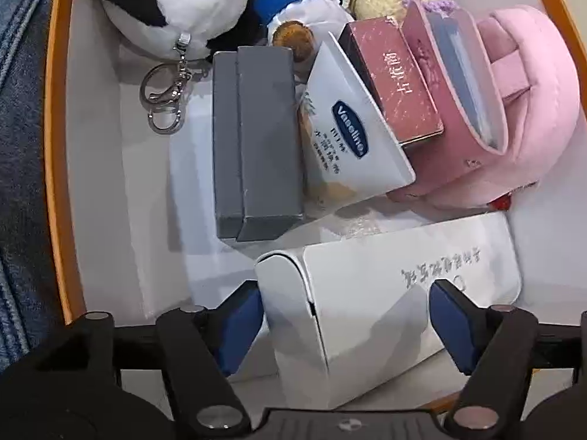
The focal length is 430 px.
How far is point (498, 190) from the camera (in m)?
0.186
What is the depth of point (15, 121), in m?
0.143
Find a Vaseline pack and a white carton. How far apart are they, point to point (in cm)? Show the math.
Vaseline pack: at (352, 131), depth ≈ 14.9 cm
White carton: at (394, 293), depth ≈ 13.9 cm
Difference in the image plane ≈ 5.6 cm
Depth difference = 14.9 − 13.9 = 1.0 cm
Distance = √(difference in the image plane² + depth difference²) = √(5.6² + 1.0²) = 5.7 cm
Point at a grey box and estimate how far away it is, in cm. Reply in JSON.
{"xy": [256, 141], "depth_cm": 16.1}
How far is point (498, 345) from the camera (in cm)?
8.2
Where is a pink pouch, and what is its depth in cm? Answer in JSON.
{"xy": [522, 105], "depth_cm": 16.0}
